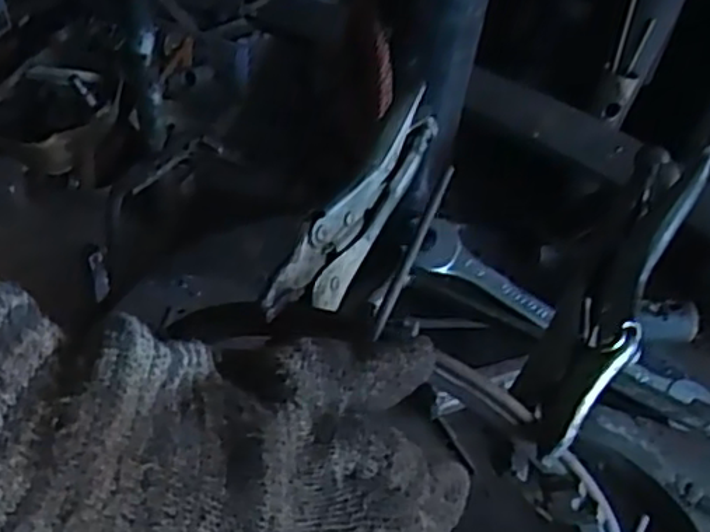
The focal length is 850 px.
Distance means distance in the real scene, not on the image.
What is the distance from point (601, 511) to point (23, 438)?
9.21 inches

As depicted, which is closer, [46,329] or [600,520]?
[46,329]

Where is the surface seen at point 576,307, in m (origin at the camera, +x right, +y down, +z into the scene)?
(0.104, 0.019, 0.404)

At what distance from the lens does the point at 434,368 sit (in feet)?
1.10

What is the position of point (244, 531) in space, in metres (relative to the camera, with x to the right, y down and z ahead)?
(-0.031, 0.074, 0.235)

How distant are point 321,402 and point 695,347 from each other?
1.197 feet

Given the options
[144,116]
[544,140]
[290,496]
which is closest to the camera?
[290,496]

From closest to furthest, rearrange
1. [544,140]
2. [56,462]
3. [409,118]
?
[56,462] < [409,118] < [544,140]

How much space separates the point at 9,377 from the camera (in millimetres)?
230

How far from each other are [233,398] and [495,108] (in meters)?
0.34

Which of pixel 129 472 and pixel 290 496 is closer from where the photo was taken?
pixel 129 472

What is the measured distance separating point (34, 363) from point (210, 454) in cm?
5.7

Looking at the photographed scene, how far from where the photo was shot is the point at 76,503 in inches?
8.78

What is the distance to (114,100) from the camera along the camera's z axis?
1568mm

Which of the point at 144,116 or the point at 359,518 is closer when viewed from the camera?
the point at 359,518

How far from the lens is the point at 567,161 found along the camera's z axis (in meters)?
0.57

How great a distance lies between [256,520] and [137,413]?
45mm

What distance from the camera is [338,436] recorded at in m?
0.27

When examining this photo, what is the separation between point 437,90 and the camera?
0.47 m

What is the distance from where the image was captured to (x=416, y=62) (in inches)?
18.18

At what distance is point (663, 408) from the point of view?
0.49 m

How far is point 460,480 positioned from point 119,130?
1.38 m

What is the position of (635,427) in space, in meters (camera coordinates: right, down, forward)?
(0.155, 0.090, 0.475)
